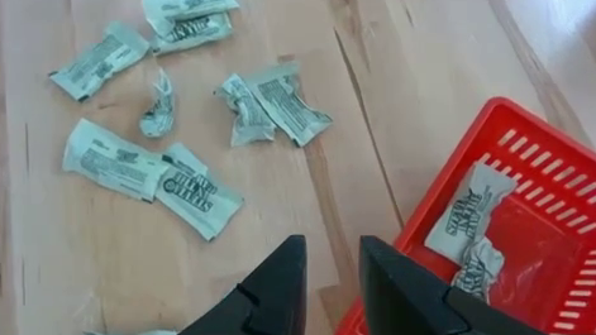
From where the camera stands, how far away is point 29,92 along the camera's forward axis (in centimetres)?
26.7

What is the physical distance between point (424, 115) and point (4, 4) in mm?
297

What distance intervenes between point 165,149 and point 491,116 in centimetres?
18.7

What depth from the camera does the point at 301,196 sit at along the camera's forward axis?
0.248m

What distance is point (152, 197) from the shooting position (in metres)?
0.242

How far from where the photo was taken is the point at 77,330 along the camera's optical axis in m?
0.218

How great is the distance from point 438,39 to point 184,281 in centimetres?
23.2

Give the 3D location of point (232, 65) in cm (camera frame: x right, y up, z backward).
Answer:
(-4.4, 6.8, -27.9)

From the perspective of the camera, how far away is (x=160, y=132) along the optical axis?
0.252 meters

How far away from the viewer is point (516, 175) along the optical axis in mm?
234

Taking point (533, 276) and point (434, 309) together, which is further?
point (533, 276)

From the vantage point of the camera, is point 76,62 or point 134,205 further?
point 76,62

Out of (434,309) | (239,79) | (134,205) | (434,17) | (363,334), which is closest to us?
(434,309)

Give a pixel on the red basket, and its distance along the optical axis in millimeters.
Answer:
(533, 240), 240 millimeters

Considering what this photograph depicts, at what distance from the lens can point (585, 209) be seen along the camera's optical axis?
0.224m

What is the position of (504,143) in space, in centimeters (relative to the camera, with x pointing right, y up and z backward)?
(11.3, 1.3, -22.5)

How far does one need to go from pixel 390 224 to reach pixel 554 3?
216 mm

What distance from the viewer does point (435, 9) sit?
11.86 inches
